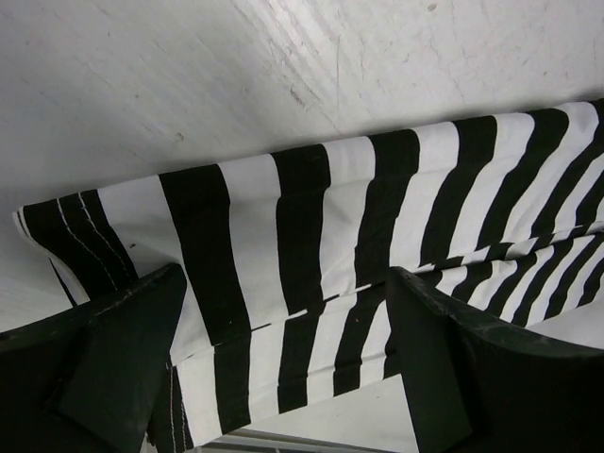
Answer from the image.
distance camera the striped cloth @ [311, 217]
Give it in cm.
15.1
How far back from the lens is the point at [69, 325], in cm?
8.4
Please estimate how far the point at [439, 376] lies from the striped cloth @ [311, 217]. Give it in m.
0.079
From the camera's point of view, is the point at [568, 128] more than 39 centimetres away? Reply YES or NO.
NO.
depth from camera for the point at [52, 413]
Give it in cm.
7.2
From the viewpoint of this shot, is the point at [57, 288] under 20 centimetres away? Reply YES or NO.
YES.
